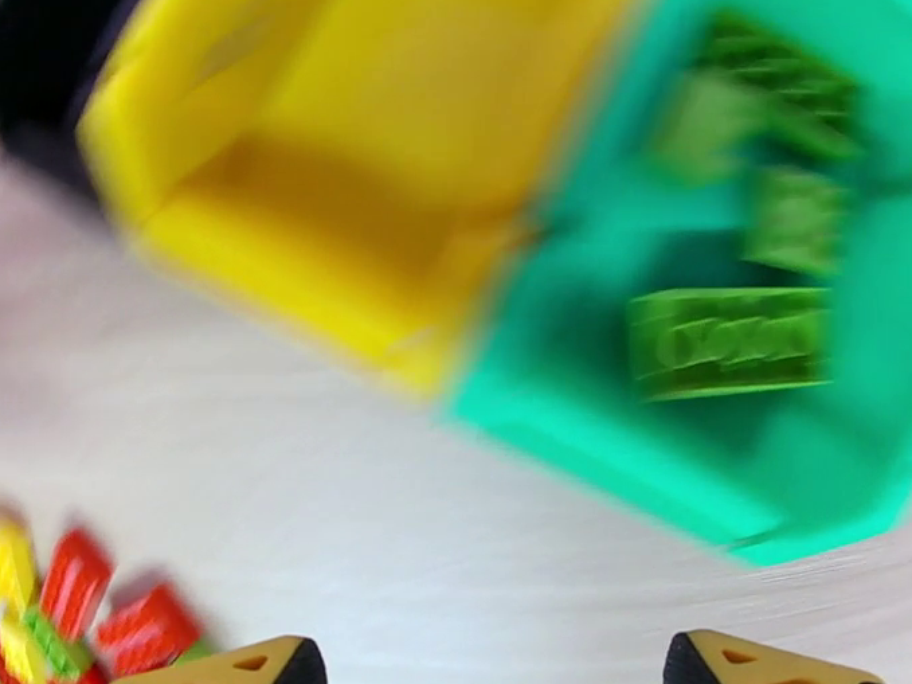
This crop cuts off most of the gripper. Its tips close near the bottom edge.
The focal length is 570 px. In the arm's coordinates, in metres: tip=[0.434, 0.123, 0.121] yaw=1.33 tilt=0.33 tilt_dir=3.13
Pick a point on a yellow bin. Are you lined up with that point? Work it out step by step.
Yellow bin: at (280, 247)
Where the gripper would land: (517, 474)
Offset right in the image ≈ -0.066 m
Offset up in the image ≈ 0.079 m
Image right, in the arm's axes = (cos(yaw), sin(yaw)) = (cos(1.33), sin(1.33)) = (0.238, 0.971)
Image up, in the arm's axes = (-sin(yaw), cos(yaw)) = (-0.971, 0.238)
Move = offset right × image right + offset up × image up = -0.066 × (0.238, 0.971) + 0.079 × (-0.971, 0.238) = (-0.092, -0.045) m
Target = tip + move = (0.434, 0.123) + (-0.092, -0.045) = (0.342, 0.078) m
Distance to move = √((-0.092)² + (-0.045)²) = 0.102 m
Lined up (within 0.02 m)? 0.102 ≥ 0.02, so no
